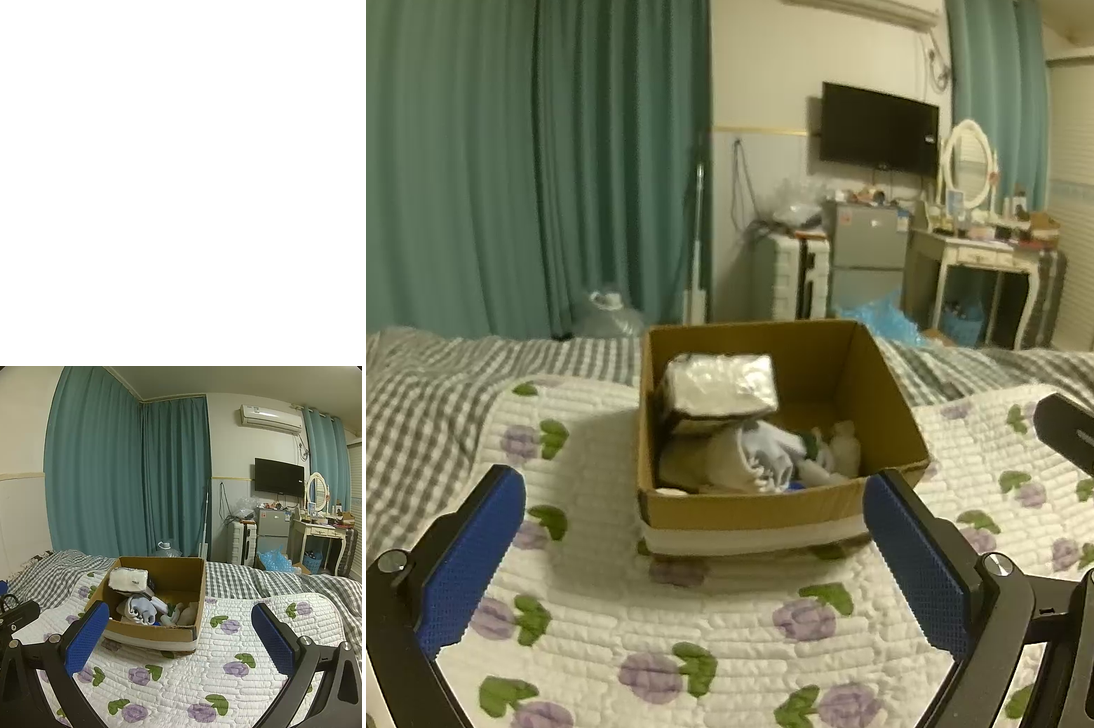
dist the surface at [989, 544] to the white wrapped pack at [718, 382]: 0.3 m
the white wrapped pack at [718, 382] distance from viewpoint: 0.3 m
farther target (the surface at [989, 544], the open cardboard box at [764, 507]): the surface at [989, 544]
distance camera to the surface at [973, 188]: 2.2 m
